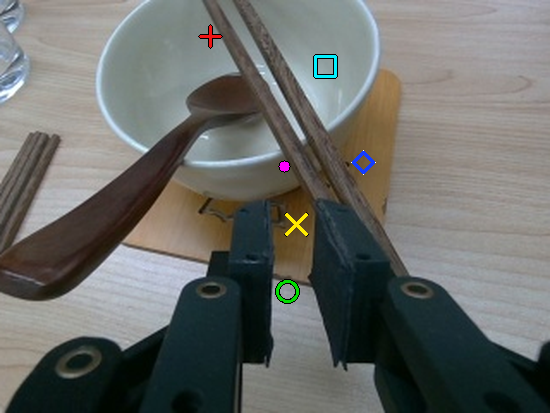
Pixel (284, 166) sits thirteen centimetres from the camera.
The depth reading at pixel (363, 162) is twenty centimetres.
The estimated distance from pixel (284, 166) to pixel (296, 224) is six centimetres.
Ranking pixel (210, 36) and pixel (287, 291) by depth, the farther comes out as pixel (210, 36).
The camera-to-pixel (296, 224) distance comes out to nineteen centimetres.
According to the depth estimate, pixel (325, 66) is nineteen centimetres from the camera.
